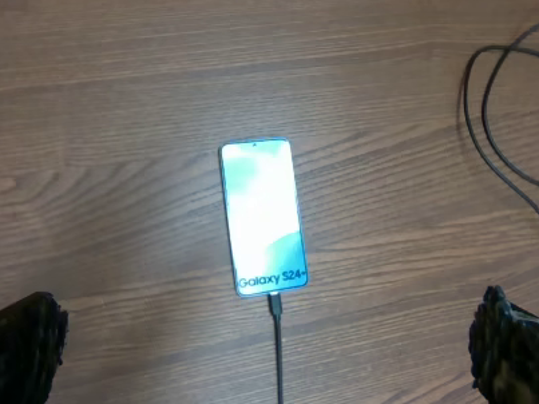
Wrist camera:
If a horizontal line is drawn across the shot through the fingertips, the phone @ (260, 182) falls above it.
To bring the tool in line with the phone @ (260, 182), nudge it left.
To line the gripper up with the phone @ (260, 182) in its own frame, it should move 1.5 cm left and 14.7 cm down.
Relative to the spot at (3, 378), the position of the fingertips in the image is higher.
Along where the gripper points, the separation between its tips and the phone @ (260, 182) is 33.3 cm.
